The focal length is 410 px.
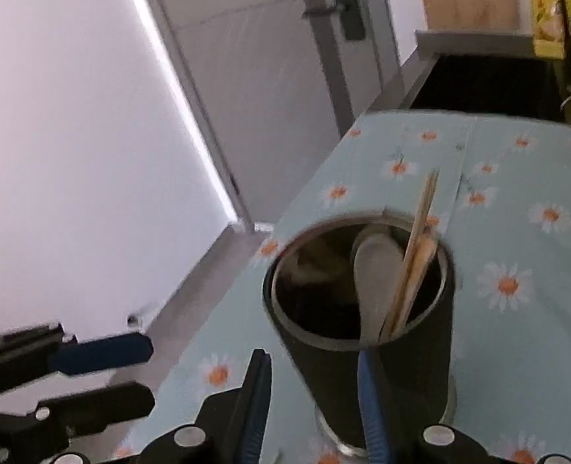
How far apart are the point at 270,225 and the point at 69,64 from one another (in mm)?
1197

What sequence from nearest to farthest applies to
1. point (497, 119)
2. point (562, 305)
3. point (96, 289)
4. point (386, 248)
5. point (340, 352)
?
point (340, 352), point (386, 248), point (562, 305), point (497, 119), point (96, 289)

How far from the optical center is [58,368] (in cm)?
18.5

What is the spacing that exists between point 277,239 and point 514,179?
1.095 feet

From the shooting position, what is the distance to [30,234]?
1.218 m

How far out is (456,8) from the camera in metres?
0.897

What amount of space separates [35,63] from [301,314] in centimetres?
138.3

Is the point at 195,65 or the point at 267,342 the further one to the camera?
the point at 195,65

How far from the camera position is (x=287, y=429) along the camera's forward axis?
1.051 feet

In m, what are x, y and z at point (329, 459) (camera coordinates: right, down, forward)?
(0.034, 0.183, 0.288)

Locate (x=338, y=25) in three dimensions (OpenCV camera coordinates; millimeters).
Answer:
(158, -654, 1149)

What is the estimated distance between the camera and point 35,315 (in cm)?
126.5

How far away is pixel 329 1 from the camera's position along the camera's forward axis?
110.4cm

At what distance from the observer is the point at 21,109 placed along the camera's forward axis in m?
1.113

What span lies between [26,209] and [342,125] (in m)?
1.161

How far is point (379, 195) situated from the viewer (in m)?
0.537

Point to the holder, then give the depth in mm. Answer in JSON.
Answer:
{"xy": [361, 325], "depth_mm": 274}

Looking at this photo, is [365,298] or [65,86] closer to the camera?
[365,298]
